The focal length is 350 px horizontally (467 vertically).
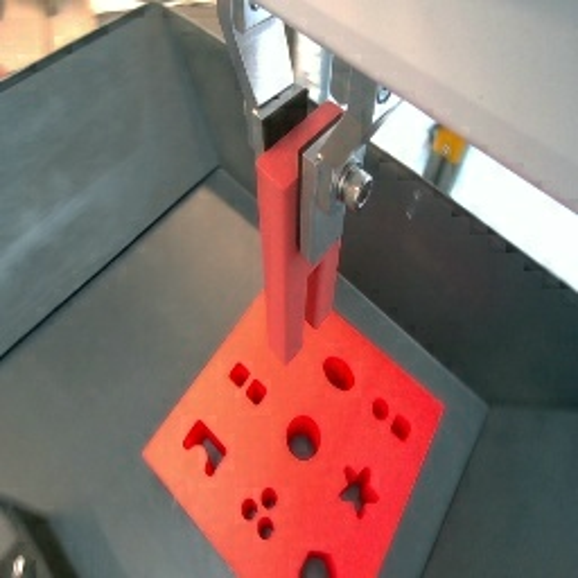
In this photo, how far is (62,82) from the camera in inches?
18.81

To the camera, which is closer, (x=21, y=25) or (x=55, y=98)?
(x=55, y=98)

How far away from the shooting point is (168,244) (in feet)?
1.745

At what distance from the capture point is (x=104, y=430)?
414 mm

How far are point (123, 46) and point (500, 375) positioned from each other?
0.616 m

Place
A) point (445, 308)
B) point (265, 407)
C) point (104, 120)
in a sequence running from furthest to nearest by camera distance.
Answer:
point (104, 120), point (445, 308), point (265, 407)

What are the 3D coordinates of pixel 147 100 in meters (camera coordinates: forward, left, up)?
(0.541, 0.208, 0.219)

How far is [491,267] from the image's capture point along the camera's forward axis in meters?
0.379

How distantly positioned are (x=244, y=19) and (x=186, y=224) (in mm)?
460

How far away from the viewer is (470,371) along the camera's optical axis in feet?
1.435

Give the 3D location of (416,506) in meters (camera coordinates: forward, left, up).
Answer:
(0.387, -0.148, -0.181)

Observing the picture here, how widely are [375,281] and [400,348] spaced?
0.248 ft

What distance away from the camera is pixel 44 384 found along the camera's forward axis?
0.435m

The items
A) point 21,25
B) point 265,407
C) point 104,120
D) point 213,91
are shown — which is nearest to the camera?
point 265,407

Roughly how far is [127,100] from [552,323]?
586 mm

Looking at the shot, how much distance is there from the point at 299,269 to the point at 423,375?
35.7 centimetres

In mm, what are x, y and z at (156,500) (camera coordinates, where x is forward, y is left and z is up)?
(384, 138, -174)

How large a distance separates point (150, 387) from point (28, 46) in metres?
0.674

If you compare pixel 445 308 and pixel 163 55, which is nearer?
pixel 445 308

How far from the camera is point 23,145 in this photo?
455mm

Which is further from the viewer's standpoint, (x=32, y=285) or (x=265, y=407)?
(x=32, y=285)

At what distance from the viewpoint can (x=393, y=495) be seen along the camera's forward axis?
0.345 metres

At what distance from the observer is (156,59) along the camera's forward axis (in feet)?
1.799
